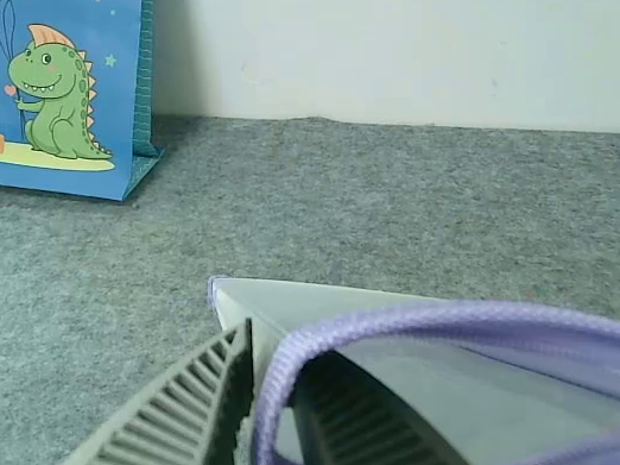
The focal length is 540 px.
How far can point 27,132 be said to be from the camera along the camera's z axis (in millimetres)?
414

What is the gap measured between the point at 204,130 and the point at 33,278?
0.21 metres

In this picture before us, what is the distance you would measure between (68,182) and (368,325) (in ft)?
1.21

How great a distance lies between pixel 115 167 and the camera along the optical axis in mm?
411

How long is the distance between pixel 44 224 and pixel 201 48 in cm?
20.2

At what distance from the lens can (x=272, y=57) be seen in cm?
47.5

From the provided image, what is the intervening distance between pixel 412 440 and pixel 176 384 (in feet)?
0.15

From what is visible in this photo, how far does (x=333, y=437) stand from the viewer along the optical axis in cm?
9.4

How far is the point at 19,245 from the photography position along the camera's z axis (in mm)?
390

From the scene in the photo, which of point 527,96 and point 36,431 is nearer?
point 36,431

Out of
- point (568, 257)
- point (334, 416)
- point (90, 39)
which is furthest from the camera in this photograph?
point (90, 39)

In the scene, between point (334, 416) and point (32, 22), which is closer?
point (334, 416)

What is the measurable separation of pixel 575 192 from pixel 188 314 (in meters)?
0.30

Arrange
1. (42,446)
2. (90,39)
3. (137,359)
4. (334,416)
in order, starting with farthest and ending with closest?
(90,39) > (137,359) > (42,446) > (334,416)

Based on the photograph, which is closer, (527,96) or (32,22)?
(32,22)

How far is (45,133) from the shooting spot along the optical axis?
0.41m

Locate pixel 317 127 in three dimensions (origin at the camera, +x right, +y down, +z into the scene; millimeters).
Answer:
(7, -96, 496)

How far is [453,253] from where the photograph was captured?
36.9 centimetres

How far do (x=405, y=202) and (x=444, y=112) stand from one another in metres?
0.12

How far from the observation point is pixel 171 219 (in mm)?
407

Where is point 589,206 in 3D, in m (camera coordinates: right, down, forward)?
(0.204, -0.019, 0.400)

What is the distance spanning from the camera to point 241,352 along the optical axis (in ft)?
0.39

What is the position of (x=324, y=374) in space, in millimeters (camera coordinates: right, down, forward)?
(3, 30, 114)
